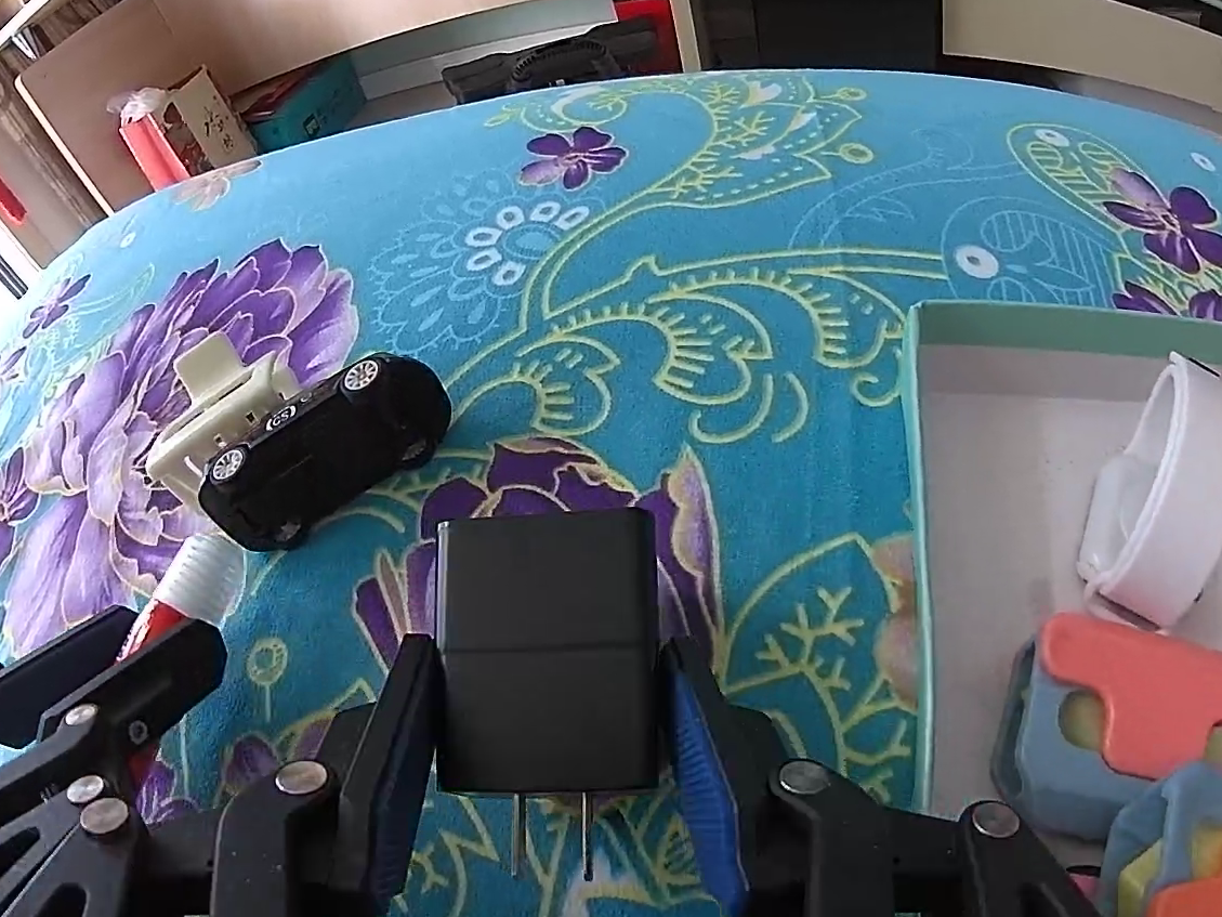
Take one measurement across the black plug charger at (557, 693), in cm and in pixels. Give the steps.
Actual size ≈ 3.6 cm
Edge pixels: (445, 694), (659, 693)
Apparent size = sqrt((659 - 445)^2 + (694 - 693)^2) = 214 px
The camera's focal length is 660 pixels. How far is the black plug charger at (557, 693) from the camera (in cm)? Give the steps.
Depth = focal length * actual size / apparent size = 660 * 3.6 / 214 = 11.1 cm
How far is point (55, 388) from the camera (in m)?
0.28
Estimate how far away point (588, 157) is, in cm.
23.8
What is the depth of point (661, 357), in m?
0.18
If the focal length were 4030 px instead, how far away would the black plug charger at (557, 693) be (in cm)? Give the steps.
Depth = focal length * actual size / apparent size = 4030 * 3.6 / 214 = 67.8 cm
